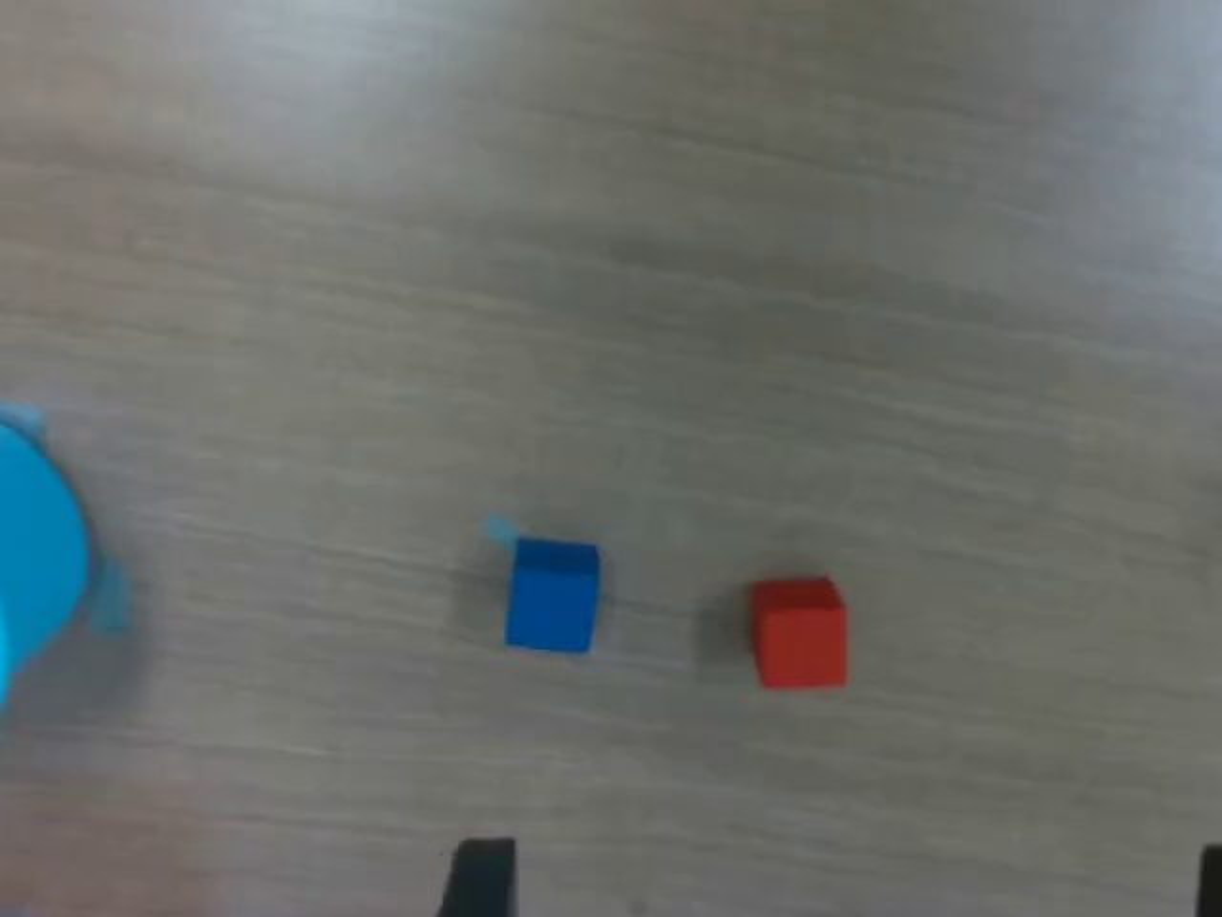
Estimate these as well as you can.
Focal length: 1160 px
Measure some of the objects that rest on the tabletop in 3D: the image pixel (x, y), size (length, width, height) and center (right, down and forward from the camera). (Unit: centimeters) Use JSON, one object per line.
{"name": "blue cube", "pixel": [554, 595], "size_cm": [2.7, 2.6, 2.8], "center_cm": [-1.7, 4.0, 35.4]}
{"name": "red cube", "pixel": [800, 625], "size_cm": [2.7, 2.7, 2.6], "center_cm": [5.7, 5.2, 36.0]}

